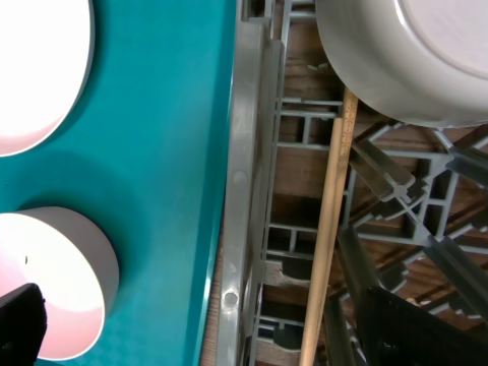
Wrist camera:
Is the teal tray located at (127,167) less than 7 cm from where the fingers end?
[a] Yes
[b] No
b
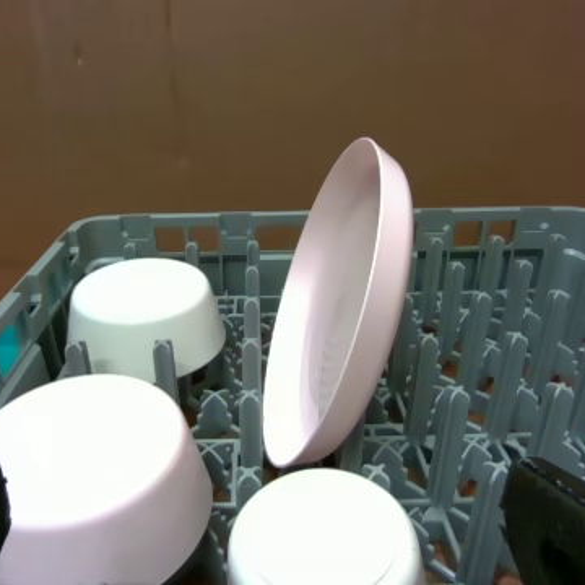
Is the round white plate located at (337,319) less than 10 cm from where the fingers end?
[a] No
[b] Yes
a
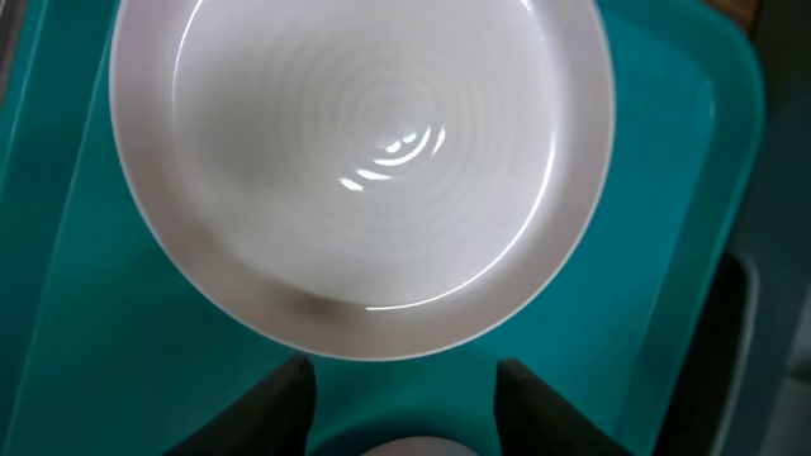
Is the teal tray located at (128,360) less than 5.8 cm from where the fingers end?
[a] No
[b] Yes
a
